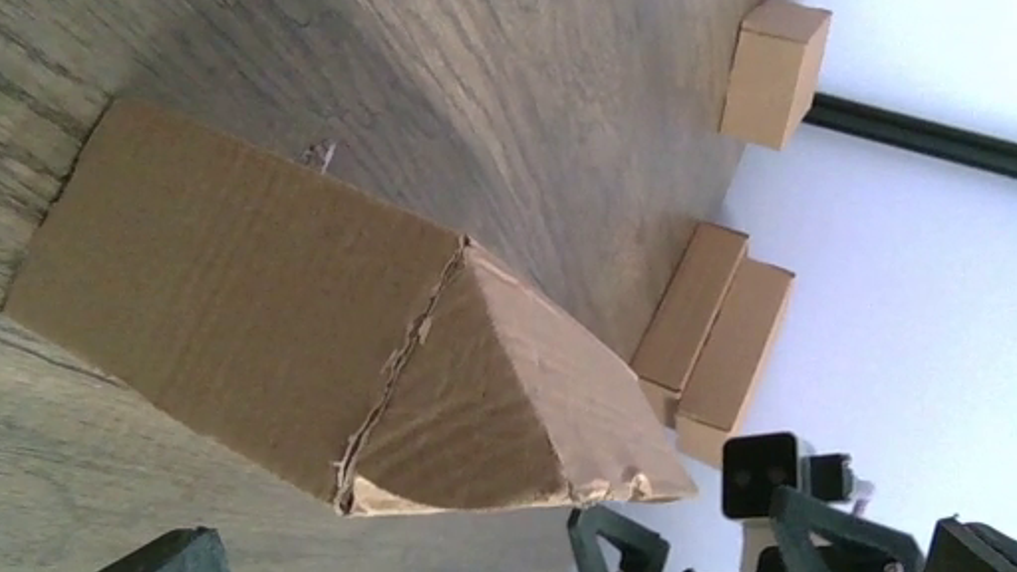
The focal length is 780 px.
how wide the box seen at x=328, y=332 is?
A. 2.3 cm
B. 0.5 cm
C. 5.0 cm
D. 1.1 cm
C.
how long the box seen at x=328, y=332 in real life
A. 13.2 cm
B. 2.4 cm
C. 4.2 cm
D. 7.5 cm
A.
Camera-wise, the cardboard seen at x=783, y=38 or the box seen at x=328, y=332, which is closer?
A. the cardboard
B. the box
B.
